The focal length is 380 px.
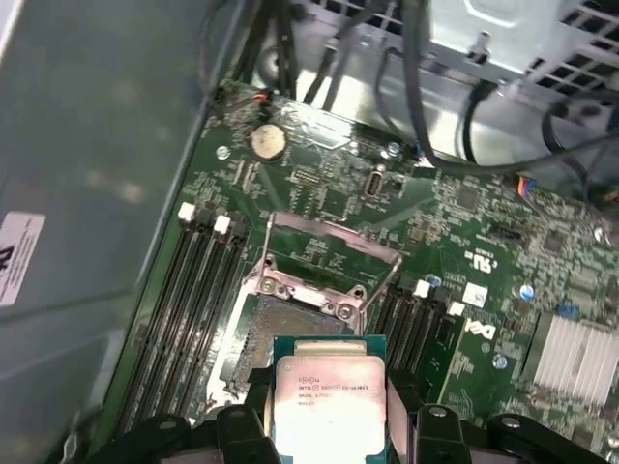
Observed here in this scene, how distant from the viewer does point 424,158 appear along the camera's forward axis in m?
0.230

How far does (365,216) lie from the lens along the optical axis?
229 mm

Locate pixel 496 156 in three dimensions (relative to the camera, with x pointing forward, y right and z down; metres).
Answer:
(0.246, 0.121, -0.052)

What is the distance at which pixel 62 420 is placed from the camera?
19.1 cm

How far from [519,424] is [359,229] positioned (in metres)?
0.141

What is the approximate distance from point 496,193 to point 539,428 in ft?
0.533

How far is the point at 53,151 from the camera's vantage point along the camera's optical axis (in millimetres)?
117

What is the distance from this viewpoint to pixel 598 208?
224 mm

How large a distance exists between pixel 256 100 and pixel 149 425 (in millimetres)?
166

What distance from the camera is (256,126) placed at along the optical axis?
224 millimetres

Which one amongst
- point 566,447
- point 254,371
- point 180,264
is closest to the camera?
point 566,447

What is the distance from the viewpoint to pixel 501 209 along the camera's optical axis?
9.08 inches

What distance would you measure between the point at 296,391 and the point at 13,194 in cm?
11.1

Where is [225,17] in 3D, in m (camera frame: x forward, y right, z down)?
(0.210, -0.046, -0.121)

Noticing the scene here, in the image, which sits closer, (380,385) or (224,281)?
(380,385)

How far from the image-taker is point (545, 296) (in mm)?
229

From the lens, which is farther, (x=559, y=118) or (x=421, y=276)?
(x=559, y=118)

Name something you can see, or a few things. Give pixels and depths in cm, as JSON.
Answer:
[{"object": "cpu", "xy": [329, 401], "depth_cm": 14.2}]
